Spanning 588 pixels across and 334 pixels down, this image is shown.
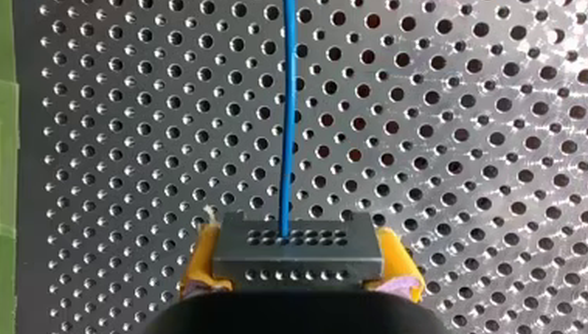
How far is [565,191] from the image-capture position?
27.8cm

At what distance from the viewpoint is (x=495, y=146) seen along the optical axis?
279 mm

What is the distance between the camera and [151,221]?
32.6 centimetres

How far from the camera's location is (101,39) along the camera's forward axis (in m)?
0.304

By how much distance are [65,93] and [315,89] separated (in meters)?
0.170

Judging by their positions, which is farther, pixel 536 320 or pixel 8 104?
pixel 8 104

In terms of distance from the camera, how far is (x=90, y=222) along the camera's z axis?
0.335m

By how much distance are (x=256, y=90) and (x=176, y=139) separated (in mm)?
64

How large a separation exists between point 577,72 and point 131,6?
0.267 m

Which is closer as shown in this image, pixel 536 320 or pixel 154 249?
pixel 536 320

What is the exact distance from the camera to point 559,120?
27.0 centimetres

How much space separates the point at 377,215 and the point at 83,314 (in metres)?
0.235

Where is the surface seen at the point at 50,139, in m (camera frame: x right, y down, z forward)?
(-0.169, -0.019, 0.325)

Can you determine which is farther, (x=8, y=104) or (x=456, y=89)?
(x=8, y=104)

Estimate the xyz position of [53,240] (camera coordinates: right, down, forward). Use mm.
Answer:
(-179, 54, 347)

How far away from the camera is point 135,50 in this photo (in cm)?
30.4

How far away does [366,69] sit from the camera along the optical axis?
0.281 metres

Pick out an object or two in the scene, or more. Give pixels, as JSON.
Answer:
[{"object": "dark grey connector", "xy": [297, 244]}, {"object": "blue cable", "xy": [289, 98]}]
